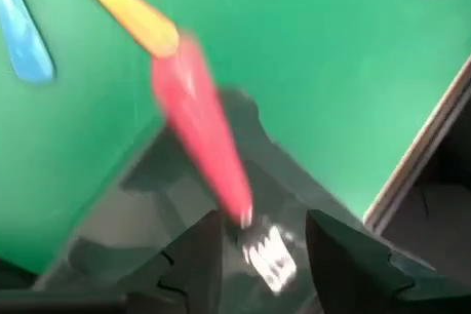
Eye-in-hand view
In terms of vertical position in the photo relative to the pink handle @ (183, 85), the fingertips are further down.
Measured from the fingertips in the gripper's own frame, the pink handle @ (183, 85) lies 1.6 in left, 1.3 in up and 4.0 in forward.
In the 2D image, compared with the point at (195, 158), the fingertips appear lower.
